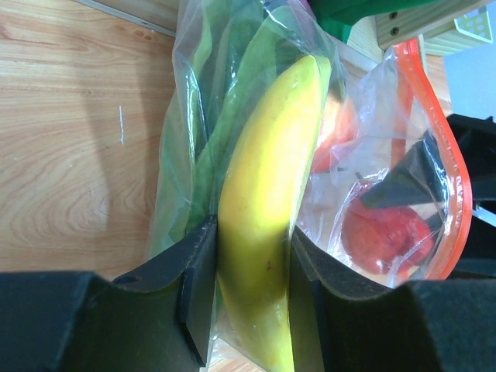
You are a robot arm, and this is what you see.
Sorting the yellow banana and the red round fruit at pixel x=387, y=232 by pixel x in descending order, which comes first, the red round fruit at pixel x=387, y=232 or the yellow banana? the red round fruit
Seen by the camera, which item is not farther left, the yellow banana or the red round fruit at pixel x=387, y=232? the red round fruit
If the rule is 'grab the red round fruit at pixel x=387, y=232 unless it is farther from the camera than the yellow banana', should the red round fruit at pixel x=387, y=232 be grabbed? no
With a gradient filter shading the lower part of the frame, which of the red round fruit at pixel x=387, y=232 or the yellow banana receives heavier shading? the red round fruit
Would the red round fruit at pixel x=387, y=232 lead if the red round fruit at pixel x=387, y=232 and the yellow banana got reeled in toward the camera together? no
